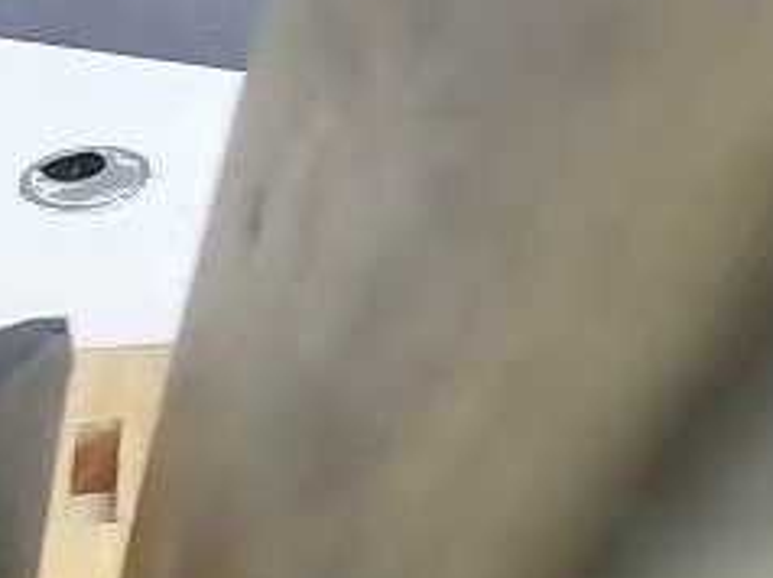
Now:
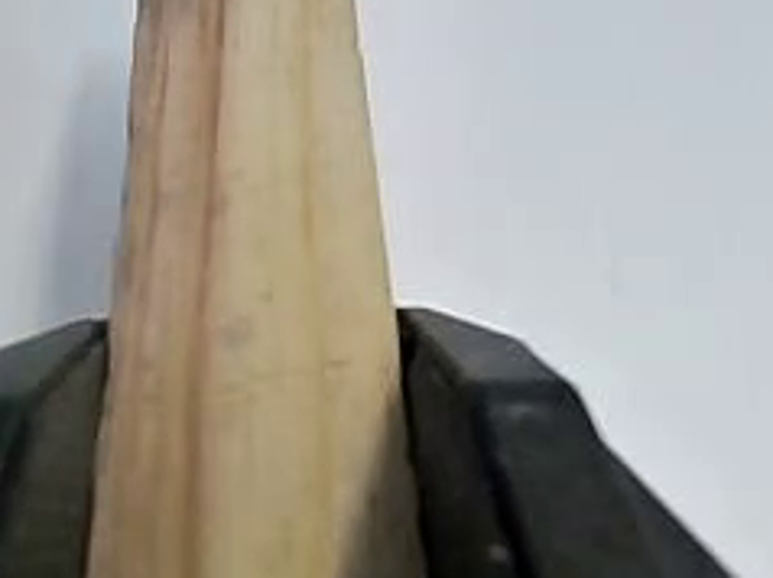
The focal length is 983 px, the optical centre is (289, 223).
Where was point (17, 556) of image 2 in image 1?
on the gripper
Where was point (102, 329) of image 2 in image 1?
on the gripper
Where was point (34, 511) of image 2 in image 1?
on the gripper
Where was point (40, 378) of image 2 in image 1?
on the gripper
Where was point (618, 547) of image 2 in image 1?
on the gripper
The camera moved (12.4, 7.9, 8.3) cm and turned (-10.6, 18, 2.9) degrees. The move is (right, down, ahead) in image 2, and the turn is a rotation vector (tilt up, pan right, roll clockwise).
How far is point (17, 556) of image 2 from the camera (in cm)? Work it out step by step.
In image 1: it moves with the camera, so can't triangulate
Depth ≈ 6.5 cm
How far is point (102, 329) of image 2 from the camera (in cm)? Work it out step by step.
In image 1: it moves with the camera, so can't triangulate
Depth ≈ 9.2 cm
